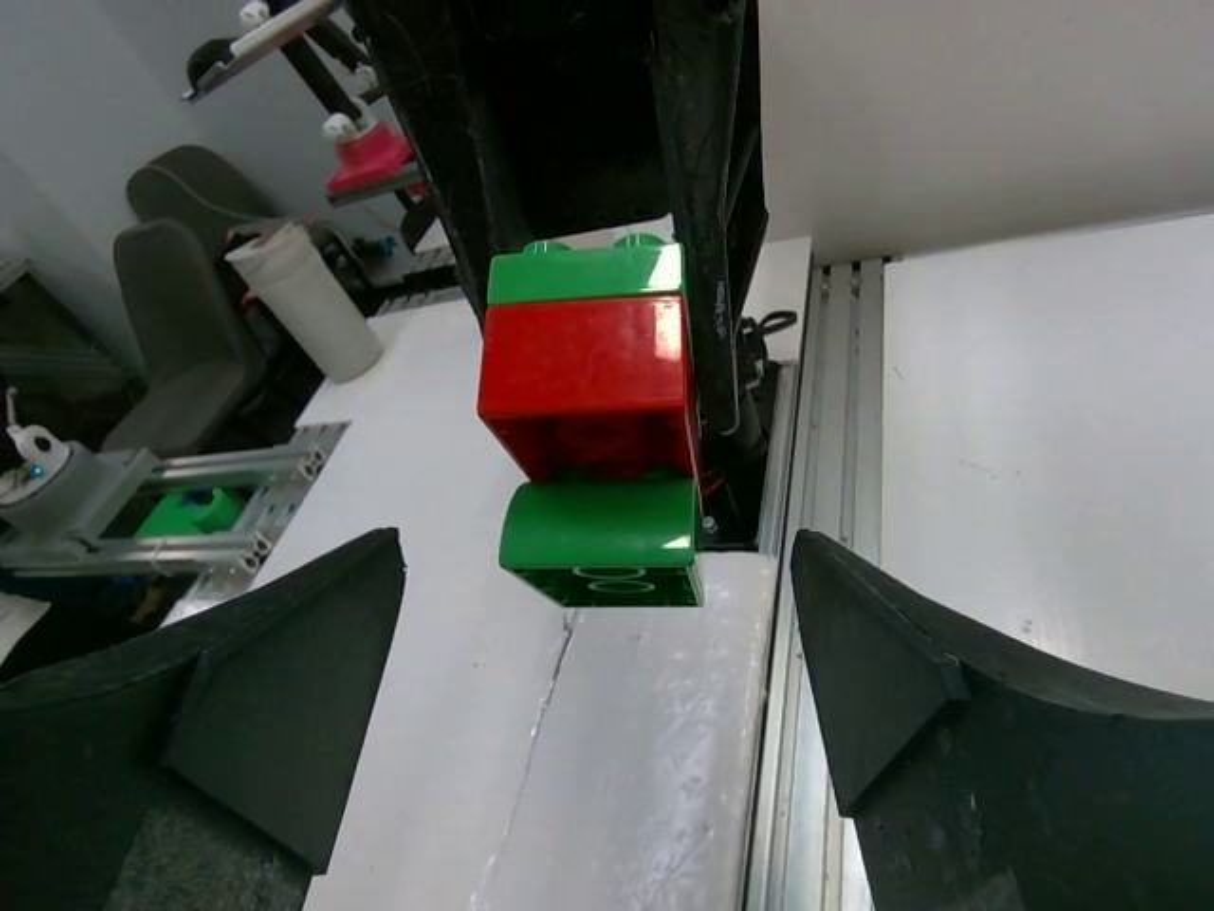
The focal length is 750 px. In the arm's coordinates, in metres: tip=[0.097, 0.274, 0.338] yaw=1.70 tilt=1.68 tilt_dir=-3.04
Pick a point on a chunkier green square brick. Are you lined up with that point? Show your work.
Chunkier green square brick: pixel (596, 545)
Spot straight below the gripper: (594, 545)
Offset right in the picture ≈ 0.009 m
Offset up in the picture ≈ -0.018 m
Picture right, in the arm's axes = (cos(yaw), sin(yaw)) = (cos(1.70), sin(1.70)) = (-0.129, 0.992)
Picture up, in the arm's axes = (-sin(yaw), cos(yaw)) = (-0.992, -0.129)
Move = offset right × picture right + offset up × picture up = 0.009 × (-0.129, 0.992) + (-0.018) × (-0.992, -0.129) = (0.017, 0.011) m
New position = tip + move = (0.097, 0.274) + (0.017, 0.011) = (0.114, 0.285) m
Distance to move = √(0.017² + 0.011²) = 0.02025 m
Lined up (within 0.02 m)? 0.02025 ≥ 0.02, so no
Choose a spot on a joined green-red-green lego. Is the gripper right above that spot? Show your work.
Joined green-red-green lego: pixel (642, 264)
Spot straight below the gripper: (594, 545)
Offset right in the picture ≈ 0.026 m
Offset up in the picture ≈ 0.010 m
Picture right, in the arm's axes = (cos(yaw), sin(yaw)) = (cos(1.70), sin(1.70)) = (-0.129, 0.992)
Picture up, in the arm's axes = (-sin(yaw), cos(yaw)) = (-0.992, -0.129)
Move = offset right × picture right + offset up × picture up = 0.026 × (-0.129, 0.992) + 0.010 × (-0.992, -0.129) = (-0.013, 0.025) m
New position = tip + move = (0.097, 0.274) + (-0.013, 0.025) = (0.084, 0.299) m
Distance to move = √((-0.013)² + 0.025²) = 0.028 m
Lined up (within 0.02 m)? 0.028 ≥ 0.02, so no
